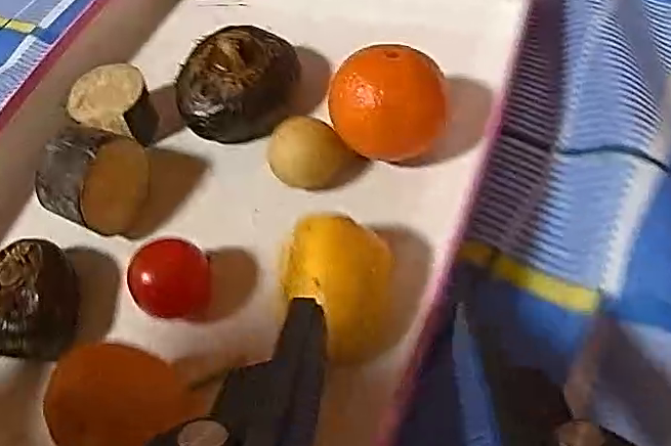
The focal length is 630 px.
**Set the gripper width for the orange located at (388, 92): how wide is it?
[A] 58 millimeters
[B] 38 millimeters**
B

